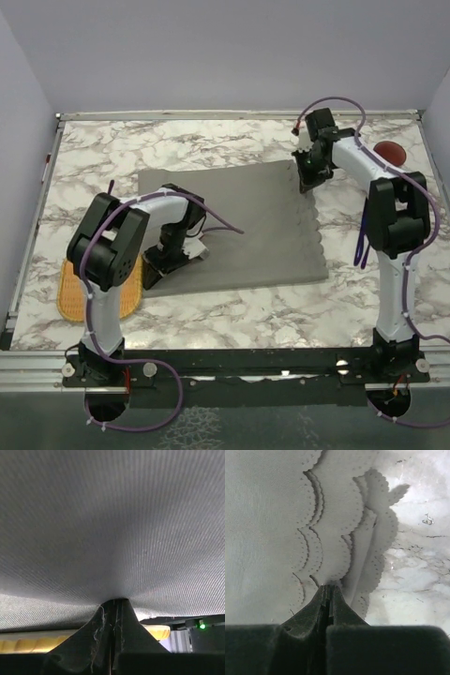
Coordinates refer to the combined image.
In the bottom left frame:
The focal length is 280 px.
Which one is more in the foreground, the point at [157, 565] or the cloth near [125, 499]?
cloth near [125, 499]
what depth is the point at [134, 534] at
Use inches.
3.4
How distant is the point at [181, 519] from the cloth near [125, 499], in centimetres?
1.8
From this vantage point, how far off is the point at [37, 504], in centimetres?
7.4
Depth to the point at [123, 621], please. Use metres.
0.104
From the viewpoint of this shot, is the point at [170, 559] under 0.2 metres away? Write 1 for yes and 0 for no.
1
